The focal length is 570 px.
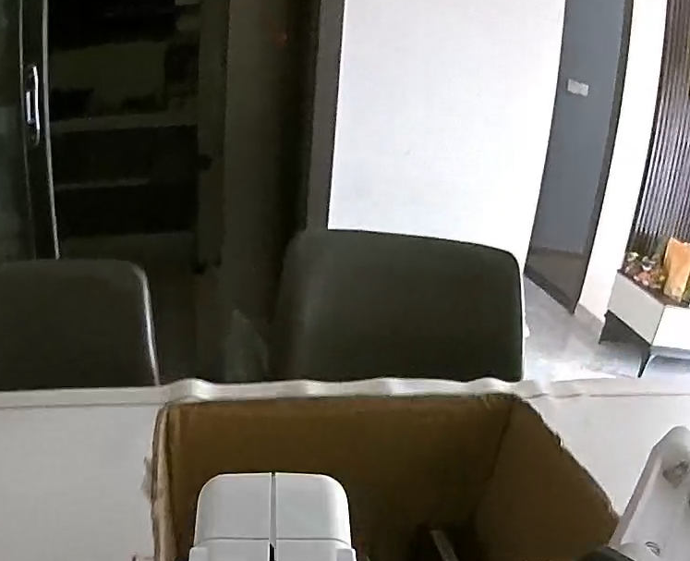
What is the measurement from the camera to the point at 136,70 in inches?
115.62

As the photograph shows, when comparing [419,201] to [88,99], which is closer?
[419,201]

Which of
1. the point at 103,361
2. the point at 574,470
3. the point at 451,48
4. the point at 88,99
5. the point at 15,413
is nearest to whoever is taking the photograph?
the point at 574,470

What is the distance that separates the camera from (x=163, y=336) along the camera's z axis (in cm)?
221.0

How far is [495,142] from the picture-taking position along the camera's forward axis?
151.5cm

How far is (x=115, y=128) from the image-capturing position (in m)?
3.000

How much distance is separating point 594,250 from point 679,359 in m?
0.748

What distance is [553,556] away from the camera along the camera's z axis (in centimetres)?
30.9

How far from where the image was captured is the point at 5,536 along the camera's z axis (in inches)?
14.48

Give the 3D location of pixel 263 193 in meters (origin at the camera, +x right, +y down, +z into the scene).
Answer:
(-0.227, -0.256, 1.631)

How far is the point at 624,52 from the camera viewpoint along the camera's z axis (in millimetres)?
2630

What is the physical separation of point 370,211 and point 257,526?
1432 mm

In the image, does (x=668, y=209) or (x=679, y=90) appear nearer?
(x=679, y=90)

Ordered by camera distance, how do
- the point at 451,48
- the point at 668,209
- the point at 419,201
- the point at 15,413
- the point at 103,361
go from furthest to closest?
the point at 668,209
the point at 419,201
the point at 451,48
the point at 103,361
the point at 15,413

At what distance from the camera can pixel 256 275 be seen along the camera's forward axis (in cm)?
171.7

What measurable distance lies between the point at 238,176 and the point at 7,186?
64.6cm

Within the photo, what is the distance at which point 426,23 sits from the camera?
1348 mm

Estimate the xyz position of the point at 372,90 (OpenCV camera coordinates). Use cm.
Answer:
(7.9, -48.4, 138.1)

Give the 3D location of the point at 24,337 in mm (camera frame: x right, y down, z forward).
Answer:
(-381, 52, 604)

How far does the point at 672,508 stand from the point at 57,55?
342.6 cm

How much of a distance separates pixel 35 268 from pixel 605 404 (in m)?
0.748

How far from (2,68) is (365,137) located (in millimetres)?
950

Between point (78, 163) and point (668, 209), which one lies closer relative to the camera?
point (668, 209)
